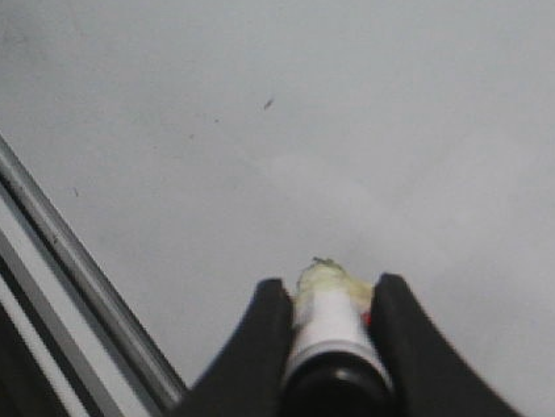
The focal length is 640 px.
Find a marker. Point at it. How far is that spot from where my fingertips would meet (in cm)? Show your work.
Where the fingertips would meet: pixel (337, 326), depth: about 11.7 cm
Marker: pixel (336, 383), depth: about 8.0 cm
Forward = object depth - fingertip depth = 8.0 - 11.7 = -3.7 cm
Right of the fingertips: about 0.0 cm
Down from the fingertips: about -0.3 cm
Distance = sqrt(forward^2 + right^2 + down^2) = sqrt((-3.7)^2 + 0.0^2 + (-0.3)^2) = 3.7 cm
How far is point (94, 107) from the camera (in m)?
0.36
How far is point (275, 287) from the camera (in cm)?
10.7
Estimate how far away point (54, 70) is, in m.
0.38
